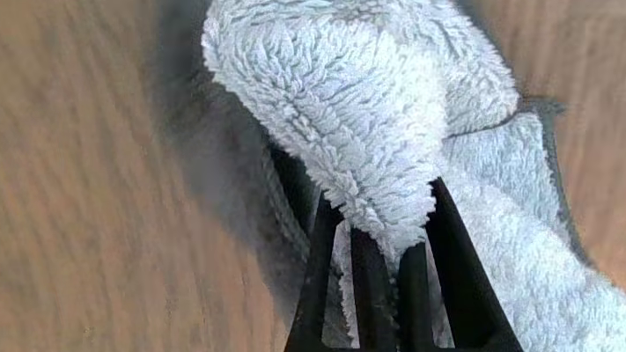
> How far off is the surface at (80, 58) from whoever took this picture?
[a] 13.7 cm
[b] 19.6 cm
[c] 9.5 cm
[b]
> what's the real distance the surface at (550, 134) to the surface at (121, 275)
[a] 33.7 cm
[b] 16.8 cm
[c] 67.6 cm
[b]
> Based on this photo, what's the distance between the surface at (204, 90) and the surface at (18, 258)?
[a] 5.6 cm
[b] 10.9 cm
[b]
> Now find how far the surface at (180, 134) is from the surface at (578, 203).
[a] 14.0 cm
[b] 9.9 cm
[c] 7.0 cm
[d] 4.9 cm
[a]
